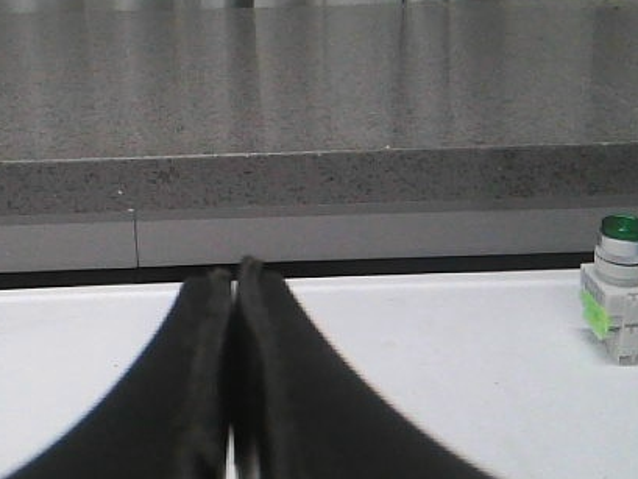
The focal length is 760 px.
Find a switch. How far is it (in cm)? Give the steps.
Pixel: (621, 305)
Edges: (610, 214), (630, 363)
Size in the image = sqrt((630 - 610)^2 + (363 - 214)^2) = 150 px
Physical size ≈ 8.5 cm
Depth = focal length * physical size / size in the image = 760 * 8.5 / 150 = 43.1 cm
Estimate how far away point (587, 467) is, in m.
0.365
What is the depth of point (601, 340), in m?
0.460
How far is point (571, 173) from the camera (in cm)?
51.3
